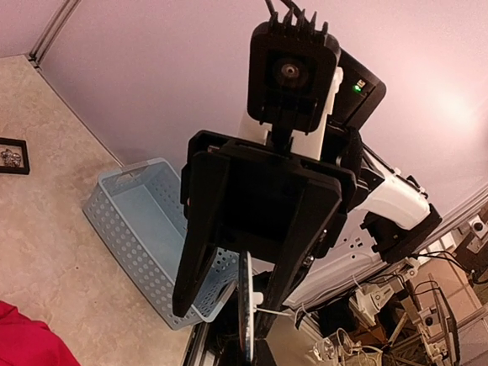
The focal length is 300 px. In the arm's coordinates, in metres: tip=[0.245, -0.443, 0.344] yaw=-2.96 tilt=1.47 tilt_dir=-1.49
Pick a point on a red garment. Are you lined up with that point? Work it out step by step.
Red garment: pixel (22, 363)
Spot straight below the gripper: below the image
Gap right in the image ≈ -0.038 m
Gap up in the image ≈ 0.030 m
Image right, in the arm's axes = (cos(yaw), sin(yaw)) = (cos(-2.96), sin(-2.96)) = (-0.984, -0.181)
Image up, in the arm's axes = (-sin(yaw), cos(yaw)) = (0.181, -0.984)
Move = gap right × image right + gap up × image up = -0.038 × (-0.984, -0.181) + 0.030 × (0.181, -0.984) = (0.043, -0.023) m
New position = tip + move = (0.245, -0.443) + (0.043, -0.023) = (0.288, -0.466) m
Length of the move = √(0.043² + (-0.023)²) = 0.049 m
Lined up (within 0.02 m)? 0.049 ≥ 0.02, so no
